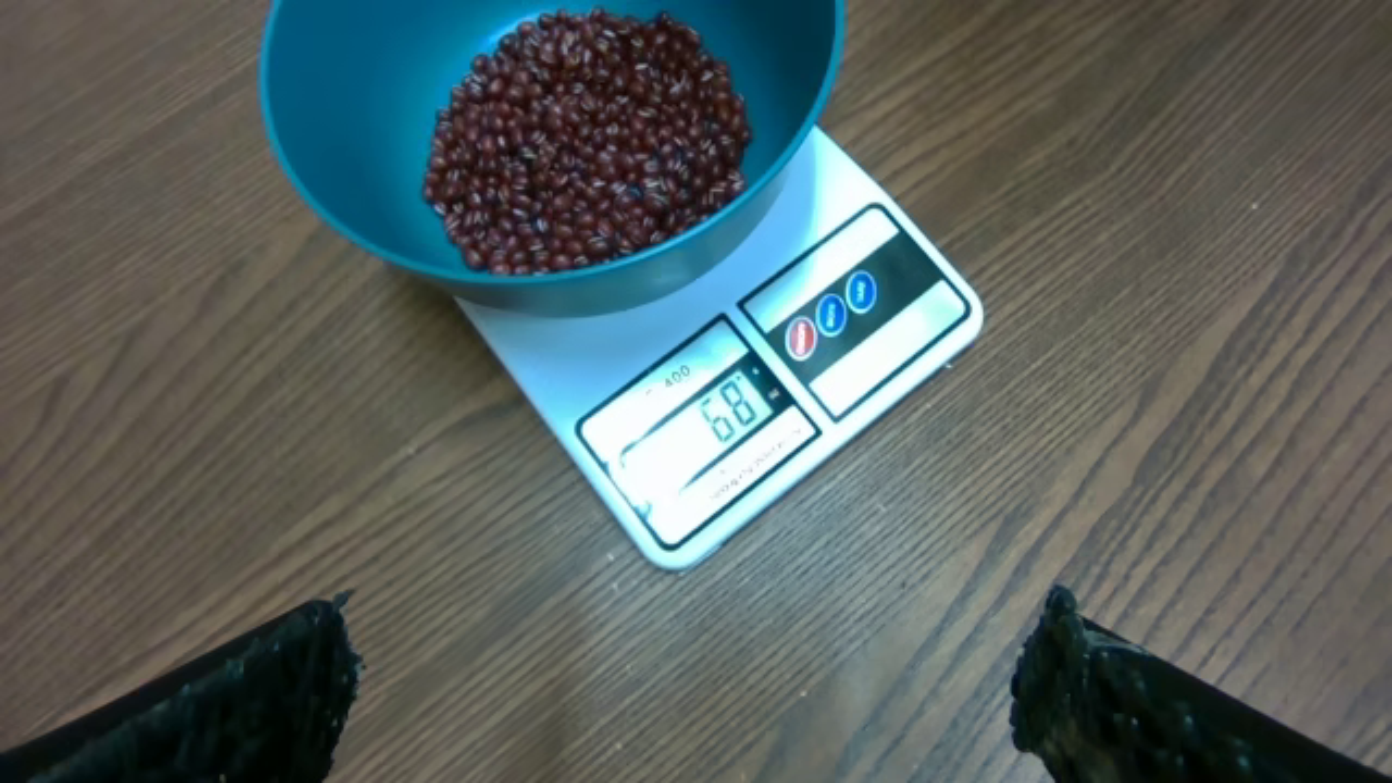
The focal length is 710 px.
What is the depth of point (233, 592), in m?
0.256
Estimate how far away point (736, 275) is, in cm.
26.0
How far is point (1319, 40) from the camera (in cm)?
30.3
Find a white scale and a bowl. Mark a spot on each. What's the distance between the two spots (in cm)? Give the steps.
White scale: pixel (703, 392), depth ≈ 25.0 cm
Bowl: pixel (364, 57), depth ≈ 23.5 cm
Difference across the image ≈ 16.0 cm
Depth difference = 25.0 − 23.5 = 1.5 cm
Straight-line distance = √(difference across the image² + depth difference²) = √(16.0² + 1.5²) = 16.1 cm
